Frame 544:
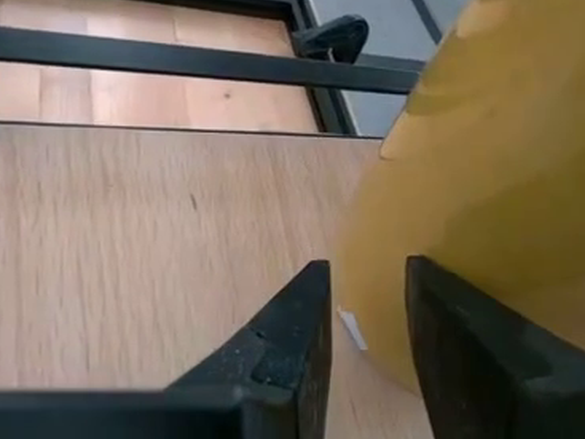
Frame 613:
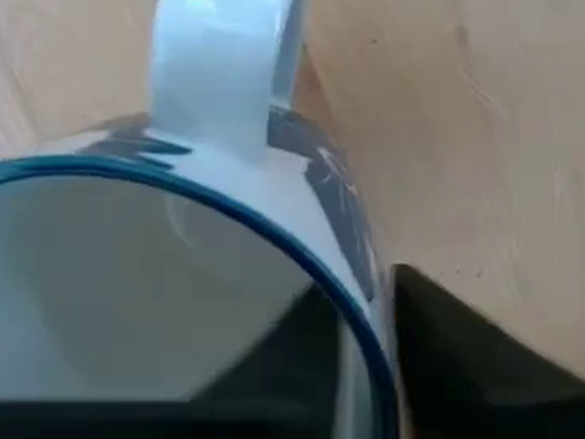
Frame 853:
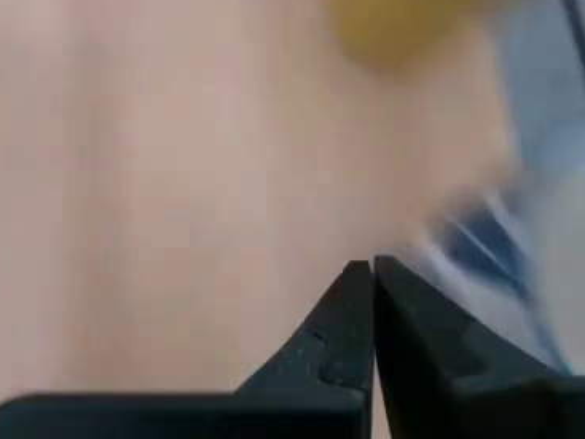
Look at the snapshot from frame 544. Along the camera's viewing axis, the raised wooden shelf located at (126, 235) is 14.7 cm out.
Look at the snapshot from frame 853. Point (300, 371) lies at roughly 6.2 cm from the camera.
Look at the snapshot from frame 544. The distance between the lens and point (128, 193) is 15.4 cm.
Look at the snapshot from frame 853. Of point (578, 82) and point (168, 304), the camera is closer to point (168, 304).
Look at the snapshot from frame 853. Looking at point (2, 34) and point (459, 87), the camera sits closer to point (2, 34).
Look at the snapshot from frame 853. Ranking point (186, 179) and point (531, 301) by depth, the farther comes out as point (186, 179).
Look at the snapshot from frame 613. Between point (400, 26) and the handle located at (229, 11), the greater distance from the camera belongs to point (400, 26).
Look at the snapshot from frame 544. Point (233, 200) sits 16.6 cm from the camera.
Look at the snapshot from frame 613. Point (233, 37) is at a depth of 9.1 cm.
